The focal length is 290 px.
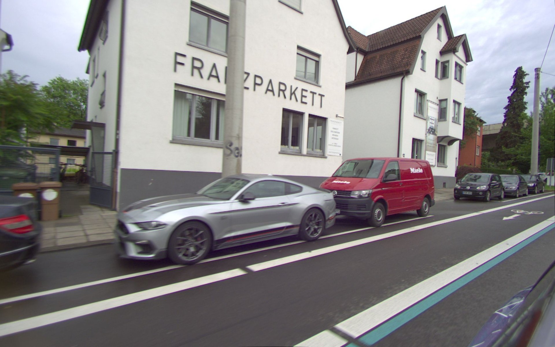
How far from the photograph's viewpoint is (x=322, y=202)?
20.8 ft

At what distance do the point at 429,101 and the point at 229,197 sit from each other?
1978 centimetres

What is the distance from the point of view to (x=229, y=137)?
8005mm

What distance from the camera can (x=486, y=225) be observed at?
7.94 m

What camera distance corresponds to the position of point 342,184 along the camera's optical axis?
7995 mm

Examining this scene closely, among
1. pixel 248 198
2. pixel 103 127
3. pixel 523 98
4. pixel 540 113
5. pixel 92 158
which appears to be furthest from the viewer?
pixel 523 98

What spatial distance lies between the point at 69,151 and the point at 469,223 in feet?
60.6

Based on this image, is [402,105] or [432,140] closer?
[402,105]

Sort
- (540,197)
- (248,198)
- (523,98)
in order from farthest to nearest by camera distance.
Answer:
(523,98), (540,197), (248,198)

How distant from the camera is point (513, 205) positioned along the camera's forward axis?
13095 millimetres

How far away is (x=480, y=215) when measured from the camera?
9925 millimetres

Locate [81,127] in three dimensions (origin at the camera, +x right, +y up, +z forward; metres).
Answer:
(-7.99, 1.69, 11.92)

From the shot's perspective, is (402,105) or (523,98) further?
(523,98)

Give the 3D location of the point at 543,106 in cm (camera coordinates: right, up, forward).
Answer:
(2441, 558, 2600)

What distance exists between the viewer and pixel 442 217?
949 cm

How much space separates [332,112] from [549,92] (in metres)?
30.2

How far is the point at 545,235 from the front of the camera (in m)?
6.81

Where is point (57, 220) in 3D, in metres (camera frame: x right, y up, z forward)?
(-5.40, -1.20, 7.15)

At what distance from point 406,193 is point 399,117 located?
11.3 m

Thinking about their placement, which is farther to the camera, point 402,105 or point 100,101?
point 402,105

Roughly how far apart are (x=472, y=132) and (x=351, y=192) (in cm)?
3937

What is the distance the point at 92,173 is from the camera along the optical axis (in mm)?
9110

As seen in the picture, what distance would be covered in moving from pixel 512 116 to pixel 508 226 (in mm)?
42655
